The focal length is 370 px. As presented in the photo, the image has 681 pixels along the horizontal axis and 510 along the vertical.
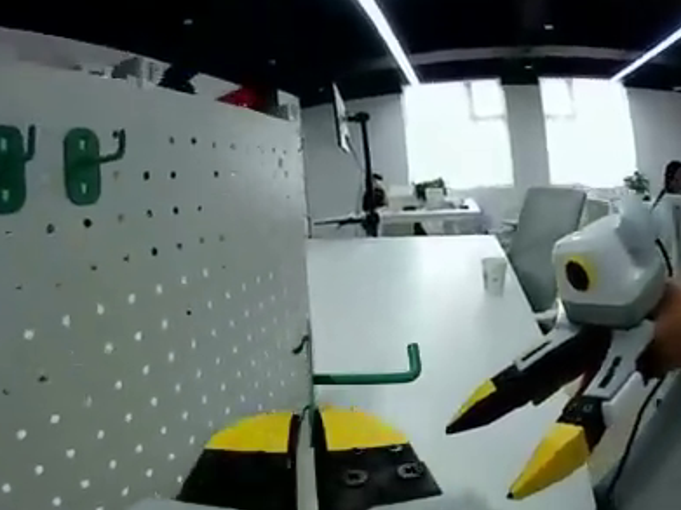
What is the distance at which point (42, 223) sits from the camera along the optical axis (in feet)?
0.478

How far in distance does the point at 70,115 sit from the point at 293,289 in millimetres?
315

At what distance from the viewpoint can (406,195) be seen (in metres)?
4.123

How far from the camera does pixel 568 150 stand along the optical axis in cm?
469.3

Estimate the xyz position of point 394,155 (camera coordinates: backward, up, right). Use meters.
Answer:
(-5.700, 1.567, 0.880)

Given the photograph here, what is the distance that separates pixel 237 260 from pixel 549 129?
5870 mm

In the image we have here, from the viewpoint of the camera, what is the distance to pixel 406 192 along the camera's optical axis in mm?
4129

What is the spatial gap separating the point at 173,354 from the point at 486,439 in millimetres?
354

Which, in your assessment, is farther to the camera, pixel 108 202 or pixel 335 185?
pixel 335 185

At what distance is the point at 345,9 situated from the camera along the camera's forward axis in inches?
128.23

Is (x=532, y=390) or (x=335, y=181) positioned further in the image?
(x=335, y=181)

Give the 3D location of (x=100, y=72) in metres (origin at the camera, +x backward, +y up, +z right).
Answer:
(-1.937, 1.279, -1.649)

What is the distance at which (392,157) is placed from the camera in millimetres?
5711

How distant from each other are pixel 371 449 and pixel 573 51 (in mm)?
5897

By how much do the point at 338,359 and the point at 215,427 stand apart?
356mm

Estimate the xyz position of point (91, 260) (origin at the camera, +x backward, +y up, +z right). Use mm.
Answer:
(-178, -4, -143)

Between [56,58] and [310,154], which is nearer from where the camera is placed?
[56,58]

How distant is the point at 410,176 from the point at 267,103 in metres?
2.506

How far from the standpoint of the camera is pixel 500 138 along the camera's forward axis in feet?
16.772

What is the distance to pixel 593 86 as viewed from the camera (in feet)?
14.145

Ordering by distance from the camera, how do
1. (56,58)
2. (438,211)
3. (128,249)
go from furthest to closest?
(438,211), (56,58), (128,249)

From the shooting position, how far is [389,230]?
13.108ft

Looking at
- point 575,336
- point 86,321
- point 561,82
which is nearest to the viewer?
point 86,321
